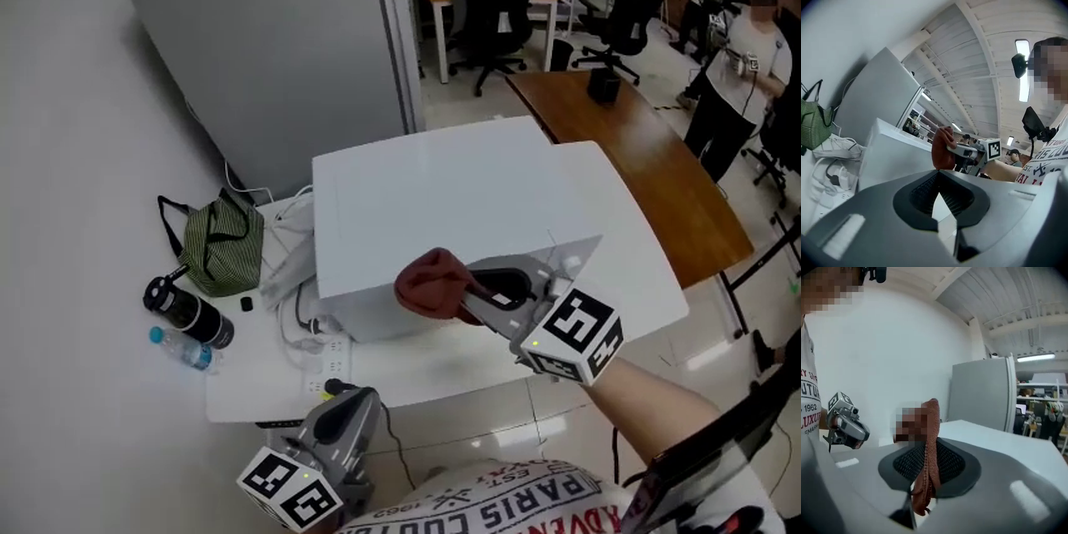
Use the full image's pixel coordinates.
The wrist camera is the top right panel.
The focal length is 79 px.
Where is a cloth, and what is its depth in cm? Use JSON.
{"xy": [941, 150], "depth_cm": 24.3}
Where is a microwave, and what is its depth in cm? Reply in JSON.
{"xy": [893, 157], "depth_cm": 20.3}
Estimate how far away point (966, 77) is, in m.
1.860
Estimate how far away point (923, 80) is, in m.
2.810
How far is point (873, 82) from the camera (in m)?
0.425
